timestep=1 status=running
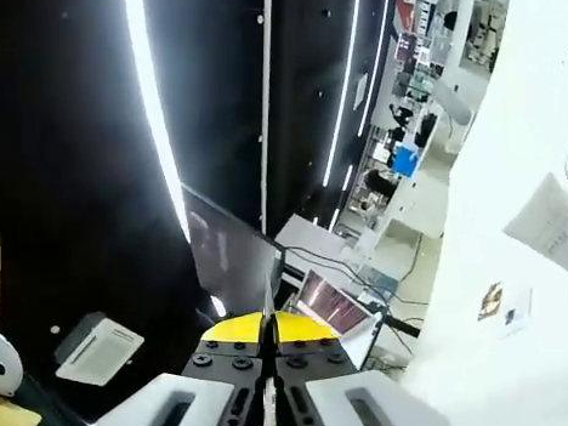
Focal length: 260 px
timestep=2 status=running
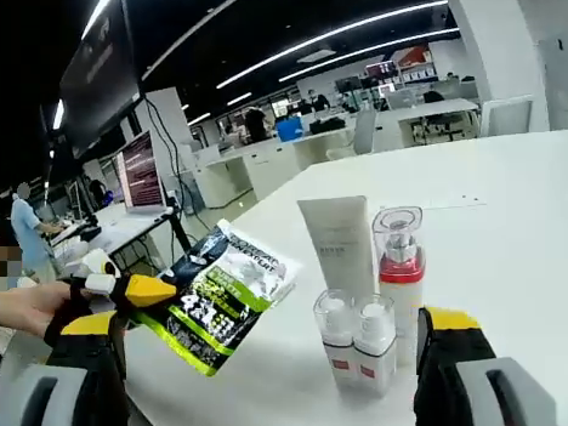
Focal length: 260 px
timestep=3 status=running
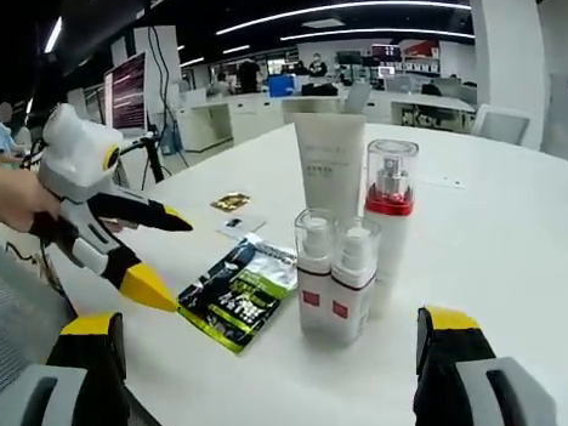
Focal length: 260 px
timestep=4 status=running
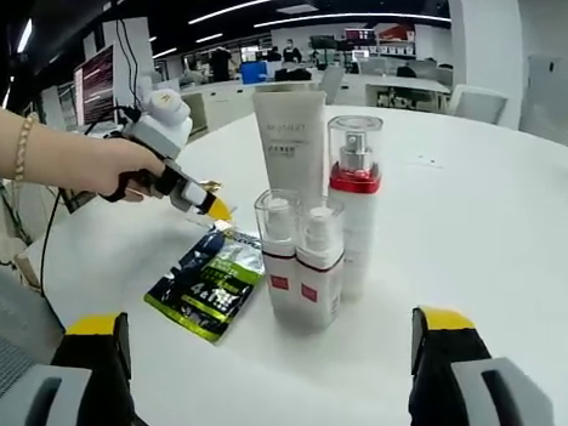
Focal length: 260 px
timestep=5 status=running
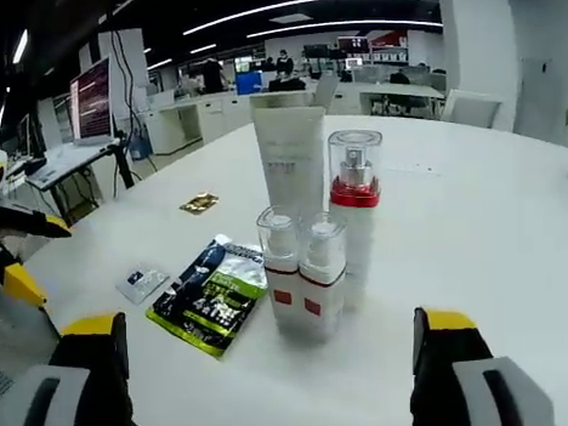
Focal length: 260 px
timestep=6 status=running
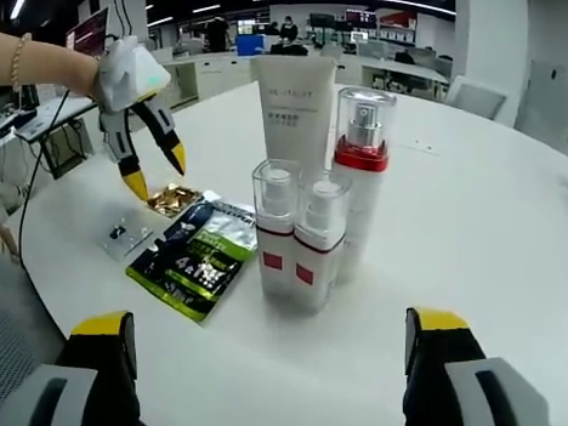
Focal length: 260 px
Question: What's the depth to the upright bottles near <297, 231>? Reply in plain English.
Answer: Maybe 0.5 ft.

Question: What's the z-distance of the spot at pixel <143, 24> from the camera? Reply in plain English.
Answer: Depth: 10.4 ft.

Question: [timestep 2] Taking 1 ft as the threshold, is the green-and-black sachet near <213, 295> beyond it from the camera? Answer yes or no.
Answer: No.

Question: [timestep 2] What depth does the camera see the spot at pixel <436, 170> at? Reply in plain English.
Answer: That's 2.2 ft.

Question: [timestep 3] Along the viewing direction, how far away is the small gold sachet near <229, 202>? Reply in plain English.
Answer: 1.7 ft.

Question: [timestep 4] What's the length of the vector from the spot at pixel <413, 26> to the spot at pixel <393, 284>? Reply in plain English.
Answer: That's roughly 21.5 ft.

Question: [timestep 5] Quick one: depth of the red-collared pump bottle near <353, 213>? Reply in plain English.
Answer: It's roughly 0.6 ft from the lens.

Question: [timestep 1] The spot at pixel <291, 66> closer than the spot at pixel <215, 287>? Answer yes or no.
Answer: No.

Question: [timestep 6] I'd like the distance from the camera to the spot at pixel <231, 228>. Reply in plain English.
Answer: I'd say 1.0 ft.

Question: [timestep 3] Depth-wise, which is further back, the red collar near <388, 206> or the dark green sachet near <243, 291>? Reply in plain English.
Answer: The dark green sachet is deeper.

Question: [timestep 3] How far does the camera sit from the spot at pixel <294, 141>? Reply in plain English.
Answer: About 2.9 ft from the camera.

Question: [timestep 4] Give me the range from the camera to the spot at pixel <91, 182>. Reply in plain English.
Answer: The spot at pixel <91, 182> sits about 0.7 ft away.

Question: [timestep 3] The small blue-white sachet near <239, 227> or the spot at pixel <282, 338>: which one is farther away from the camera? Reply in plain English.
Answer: I think the small blue-white sachet near <239, 227>.

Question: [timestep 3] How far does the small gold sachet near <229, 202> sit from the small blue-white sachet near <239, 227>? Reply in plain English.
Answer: The distance is about 0.3 ft.

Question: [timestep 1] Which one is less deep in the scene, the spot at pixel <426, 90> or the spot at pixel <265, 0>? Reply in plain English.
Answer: The spot at pixel <265, 0> is nearer the lens.

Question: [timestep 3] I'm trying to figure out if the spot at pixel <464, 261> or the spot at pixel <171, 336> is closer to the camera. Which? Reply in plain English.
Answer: Should be the spot at pixel <171, 336>.

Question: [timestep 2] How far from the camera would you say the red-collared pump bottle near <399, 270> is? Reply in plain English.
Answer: Depth: 0.6 ft.

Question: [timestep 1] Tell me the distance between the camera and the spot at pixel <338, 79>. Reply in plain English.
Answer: It's 14.0 ft away.

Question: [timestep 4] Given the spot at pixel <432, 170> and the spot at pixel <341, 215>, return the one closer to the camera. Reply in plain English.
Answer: It's the spot at pixel <341, 215>.

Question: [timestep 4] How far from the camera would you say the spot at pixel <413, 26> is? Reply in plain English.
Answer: 13.7 ft.

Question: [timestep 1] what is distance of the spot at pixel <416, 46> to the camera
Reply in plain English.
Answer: 11.9 ft from the camera.

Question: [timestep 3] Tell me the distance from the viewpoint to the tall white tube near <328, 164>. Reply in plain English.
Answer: Somewhere near 0.7 ft.

